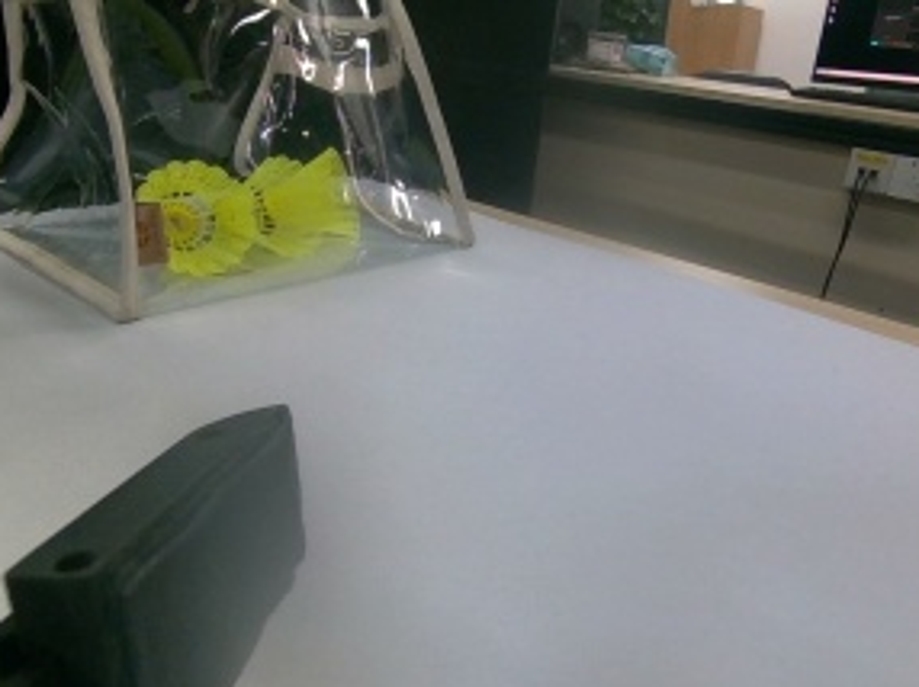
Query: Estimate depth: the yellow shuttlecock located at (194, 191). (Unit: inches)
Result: Maybe 14.6 in.
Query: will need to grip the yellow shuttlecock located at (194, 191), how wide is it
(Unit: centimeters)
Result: Just about 4.9 cm.
